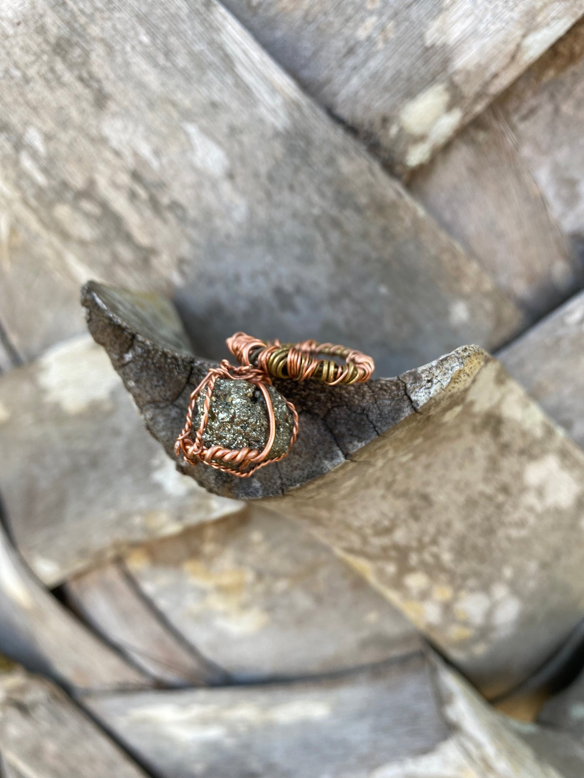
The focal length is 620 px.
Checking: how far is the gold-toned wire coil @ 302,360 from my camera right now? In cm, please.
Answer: 8.8 cm.
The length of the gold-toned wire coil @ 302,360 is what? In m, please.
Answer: 0.021 m.
